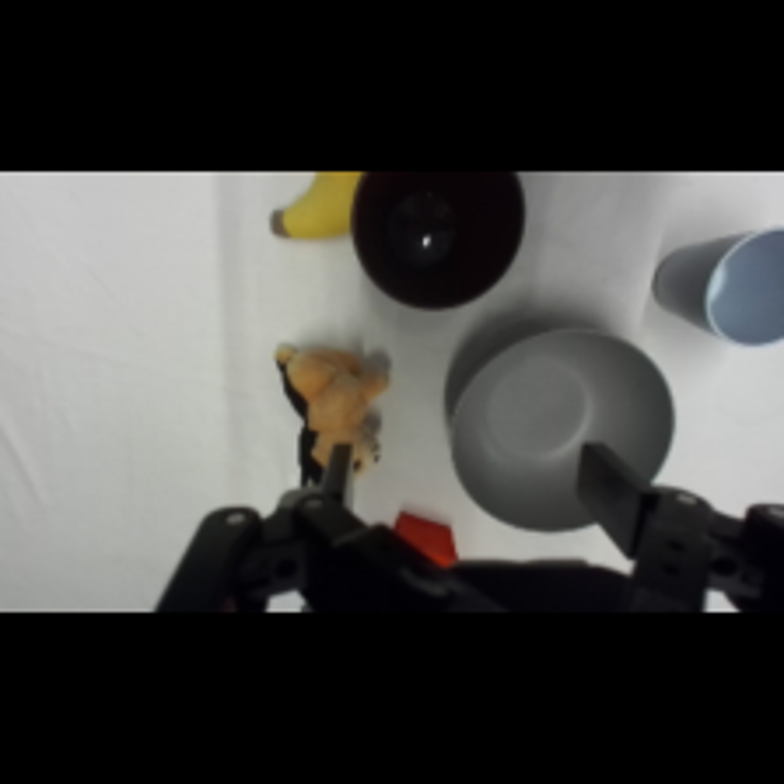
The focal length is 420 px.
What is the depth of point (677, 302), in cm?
33.3
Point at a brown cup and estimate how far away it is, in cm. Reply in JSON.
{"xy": [439, 236], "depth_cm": 35.1}
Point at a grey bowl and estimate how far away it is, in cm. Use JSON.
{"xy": [558, 425], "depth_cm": 39.9}
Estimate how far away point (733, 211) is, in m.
0.35
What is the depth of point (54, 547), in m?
0.46
